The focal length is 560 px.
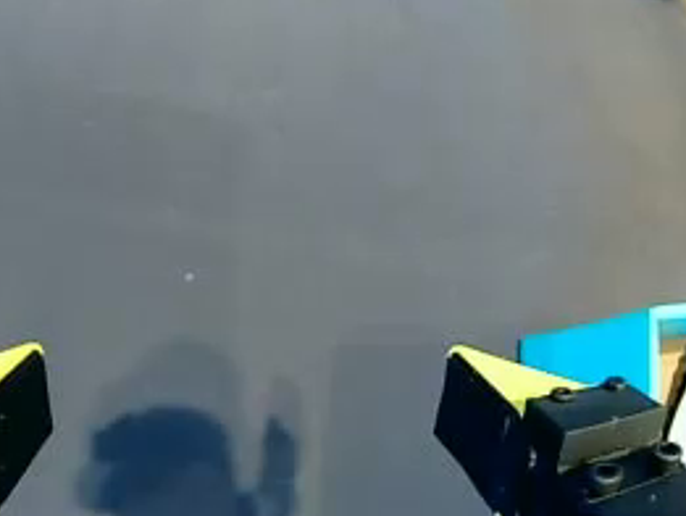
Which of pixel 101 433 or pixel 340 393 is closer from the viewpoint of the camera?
pixel 101 433

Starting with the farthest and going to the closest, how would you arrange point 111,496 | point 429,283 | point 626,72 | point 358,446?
point 626,72 > point 429,283 > point 358,446 > point 111,496

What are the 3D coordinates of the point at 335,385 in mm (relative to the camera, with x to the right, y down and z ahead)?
(-3, 86, 366)

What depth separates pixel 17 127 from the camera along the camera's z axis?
1.121 feet

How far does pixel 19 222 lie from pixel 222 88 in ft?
0.583

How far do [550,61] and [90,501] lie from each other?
1.704 ft

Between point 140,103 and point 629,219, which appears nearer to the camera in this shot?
point 140,103

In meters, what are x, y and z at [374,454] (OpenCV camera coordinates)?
(0.025, 0.134, 0.363)

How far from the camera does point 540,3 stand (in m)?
0.493

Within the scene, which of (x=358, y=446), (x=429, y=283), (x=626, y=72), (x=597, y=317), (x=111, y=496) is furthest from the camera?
(x=626, y=72)

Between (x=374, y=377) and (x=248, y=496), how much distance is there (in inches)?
4.53

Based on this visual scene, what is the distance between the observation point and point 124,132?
36.3 cm

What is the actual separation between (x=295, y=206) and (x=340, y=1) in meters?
0.188

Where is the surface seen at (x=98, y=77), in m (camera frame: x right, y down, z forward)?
(-0.180, -0.131, 0.365)

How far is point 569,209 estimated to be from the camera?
0.444 metres

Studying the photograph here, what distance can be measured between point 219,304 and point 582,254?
0.295 meters

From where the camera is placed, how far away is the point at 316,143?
1.305 feet

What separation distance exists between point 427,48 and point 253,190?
0.198 m

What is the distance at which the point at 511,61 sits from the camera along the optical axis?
0.464m

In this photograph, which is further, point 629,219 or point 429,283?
point 629,219

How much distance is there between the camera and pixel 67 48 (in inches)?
14.28

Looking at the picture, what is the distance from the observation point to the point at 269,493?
341 mm

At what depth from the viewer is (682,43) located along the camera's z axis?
0.549 meters
